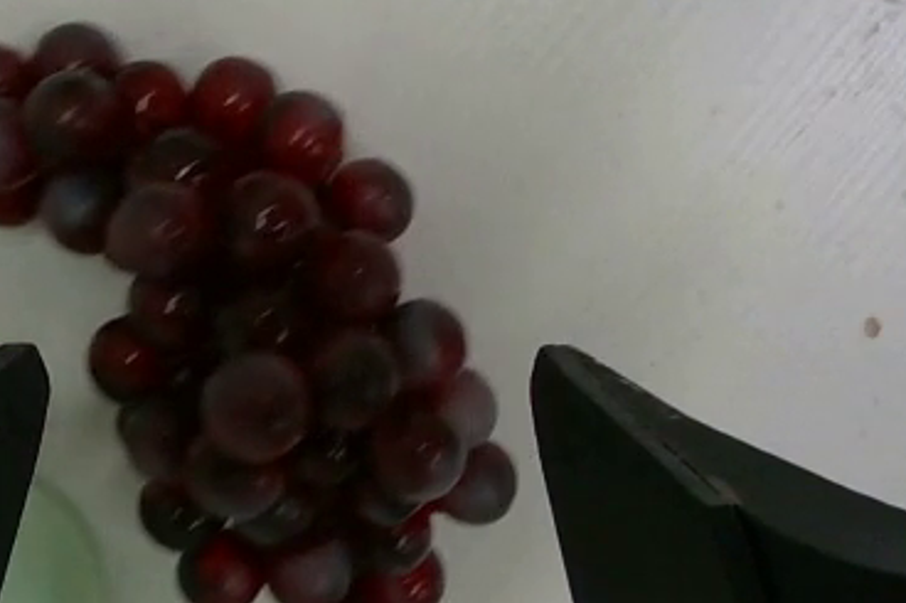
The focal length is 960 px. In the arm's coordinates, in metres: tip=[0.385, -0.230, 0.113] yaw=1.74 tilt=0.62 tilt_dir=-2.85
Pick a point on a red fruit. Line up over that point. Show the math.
Red fruit: pixel (368, 198)
Spot straight below the gripper: (309, 292)
Offset right in the image ≈ 0.011 m
Offset up in the image ≈ 0.015 m
Image right, in the arm's axes = (cos(yaw), sin(yaw)) = (cos(1.74), sin(1.74)) = (-0.168, 0.986)
Image up, in the arm's axes = (-sin(yaw), cos(yaw)) = (-0.986, -0.168)
Move = offset right × image right + offset up × image up = 0.011 × (-0.168, 0.986) + 0.015 × (-0.986, -0.168) = (-0.017, 0.008) m
Target = tip + move = (0.385, -0.230) + (-0.017, 0.008) = (0.368, -0.222) m
Distance to move = √((-0.017)² + 0.008²) = 0.019 m
Lined up before moving (within 0.02 m)? 0.019 < 0.02, so yes
